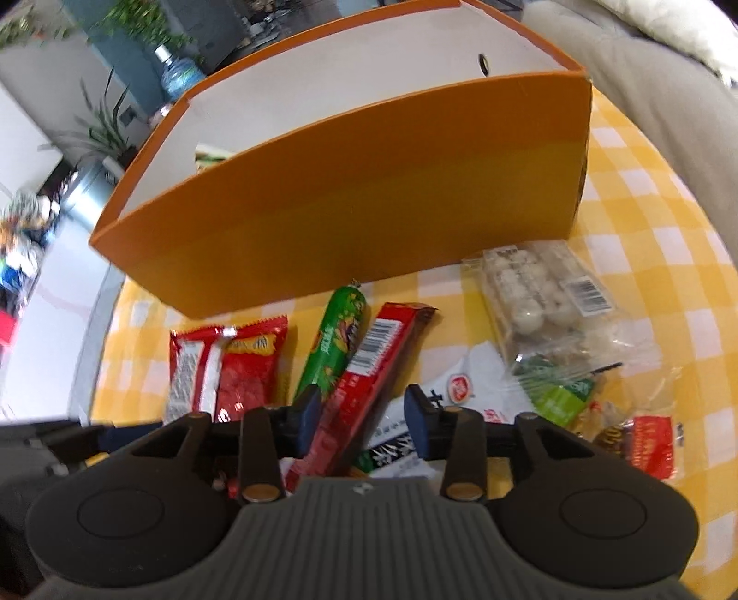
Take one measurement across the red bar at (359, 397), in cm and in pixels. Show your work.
Real size ≈ 2.7 cm
Edges: (337, 384), (382, 410)
Size in the image = √((382 - 337)² + (410 - 384)²) = 52 px
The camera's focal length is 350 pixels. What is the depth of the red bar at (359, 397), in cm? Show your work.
Distance from the camera = focal length × real size / size in the image = 350 × 2.7 / 52 = 18.2 cm
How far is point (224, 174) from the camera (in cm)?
14.6
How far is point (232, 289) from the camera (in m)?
0.230
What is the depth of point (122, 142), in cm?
135.2
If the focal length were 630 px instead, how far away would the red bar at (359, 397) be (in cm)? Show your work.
Distance from the camera = focal length × real size / size in the image = 630 × 2.7 / 52 = 32.7 cm
